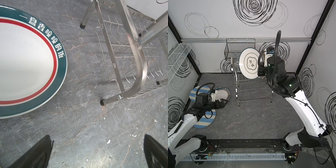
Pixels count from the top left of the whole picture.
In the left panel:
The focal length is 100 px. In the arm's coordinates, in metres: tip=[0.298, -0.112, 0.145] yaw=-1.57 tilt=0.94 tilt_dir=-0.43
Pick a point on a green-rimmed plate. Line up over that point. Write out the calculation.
Green-rimmed plate: at (3, 58)
Spot straight below the gripper: (63, 130)
Gap right in the image ≈ -0.125 m
Gap up in the image ≈ 0.119 m
Image right, in the arm's axes = (cos(yaw), sin(yaw)) = (cos(-1.57), sin(-1.57)) = (0.001, -1.000)
Image up, in the arm's axes = (-sin(yaw), cos(yaw)) = (1.000, 0.001)
Move = gap right × image right + gap up × image up = -0.125 × (0.001, -1.000) + 0.119 × (1.000, 0.001) = (0.119, 0.125) m
New position = tip + move = (0.298, -0.112) + (0.119, 0.125) = (0.417, 0.013) m
Distance to move = √(0.119² + 0.125²) = 0.173 m
Lined up before moving (within 0.02 m)? 0.173 ≥ 0.02, so no
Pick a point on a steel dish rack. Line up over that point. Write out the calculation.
Steel dish rack: at (141, 61)
Spot straight below the gripper: (63, 130)
Gap right in the image ≈ 0.074 m
Gap up in the image ≈ 0.097 m
Image right, in the arm's axes = (cos(yaw), sin(yaw)) = (cos(-1.57), sin(-1.57)) = (0.001, -1.000)
Image up, in the arm's axes = (-sin(yaw), cos(yaw)) = (1.000, 0.001)
Move = gap right × image right + gap up × image up = 0.074 × (0.001, -1.000) + 0.097 × (1.000, 0.001) = (0.097, -0.074) m
New position = tip + move = (0.298, -0.112) + (0.097, -0.074) = (0.395, -0.186) m
Distance to move = √(0.097² + (-0.074)²) = 0.122 m
Lined up before moving (within 0.02 m)? 0.122 ≥ 0.02, so no
